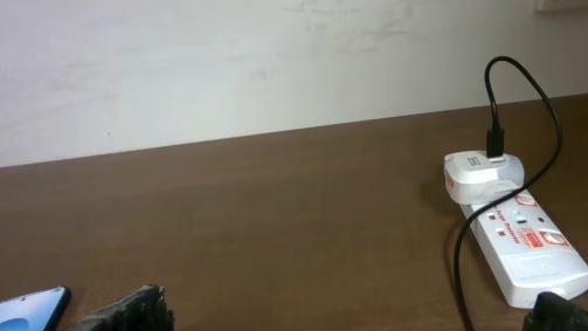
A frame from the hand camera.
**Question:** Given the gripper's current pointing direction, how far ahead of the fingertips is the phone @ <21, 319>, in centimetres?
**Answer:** 16.4 centimetres

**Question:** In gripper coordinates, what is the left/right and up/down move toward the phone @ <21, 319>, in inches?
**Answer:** Left: 11.1 inches, down: 7.1 inches

